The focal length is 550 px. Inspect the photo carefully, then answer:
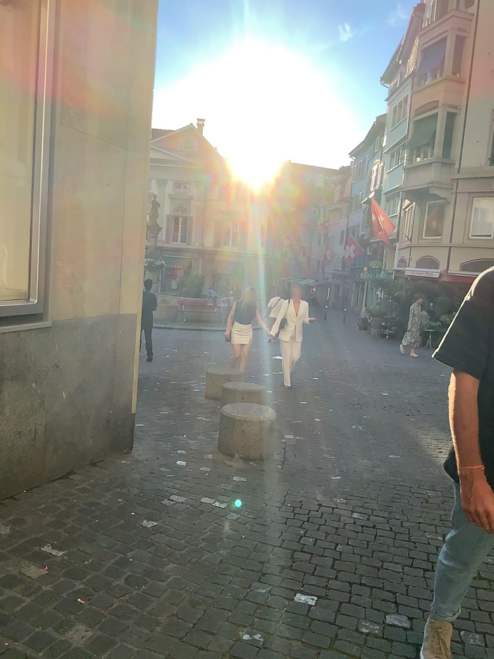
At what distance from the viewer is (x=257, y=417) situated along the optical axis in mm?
4609

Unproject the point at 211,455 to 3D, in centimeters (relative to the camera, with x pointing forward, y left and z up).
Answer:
(436, 28, -106)

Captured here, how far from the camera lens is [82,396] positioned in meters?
3.80

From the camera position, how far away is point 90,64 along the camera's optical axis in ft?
11.4

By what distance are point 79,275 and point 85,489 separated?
1372 mm

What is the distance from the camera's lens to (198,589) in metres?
2.46

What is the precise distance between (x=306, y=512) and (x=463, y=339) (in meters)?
2.15

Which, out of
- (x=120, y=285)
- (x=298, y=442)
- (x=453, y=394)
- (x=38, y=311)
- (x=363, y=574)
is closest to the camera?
(x=453, y=394)

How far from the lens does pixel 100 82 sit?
3584mm

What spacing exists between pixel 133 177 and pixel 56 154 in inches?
34.2

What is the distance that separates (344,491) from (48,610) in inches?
89.9

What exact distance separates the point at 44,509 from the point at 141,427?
5.97ft

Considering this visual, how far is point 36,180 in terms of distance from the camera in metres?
3.29

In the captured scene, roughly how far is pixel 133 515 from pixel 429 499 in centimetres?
208

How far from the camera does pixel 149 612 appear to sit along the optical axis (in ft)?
7.36

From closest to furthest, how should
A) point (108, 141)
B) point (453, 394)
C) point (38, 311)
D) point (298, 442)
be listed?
point (453, 394)
point (38, 311)
point (108, 141)
point (298, 442)

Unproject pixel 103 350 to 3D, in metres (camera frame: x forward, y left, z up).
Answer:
(4.01, 1.05, -0.20)

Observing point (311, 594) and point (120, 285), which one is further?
point (120, 285)

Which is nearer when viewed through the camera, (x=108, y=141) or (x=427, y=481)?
(x=108, y=141)

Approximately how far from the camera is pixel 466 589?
2.43 m

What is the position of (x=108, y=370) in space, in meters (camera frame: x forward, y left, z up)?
(4.08, 1.03, -0.36)

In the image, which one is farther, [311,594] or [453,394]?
[311,594]

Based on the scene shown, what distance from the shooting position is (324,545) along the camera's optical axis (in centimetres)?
303
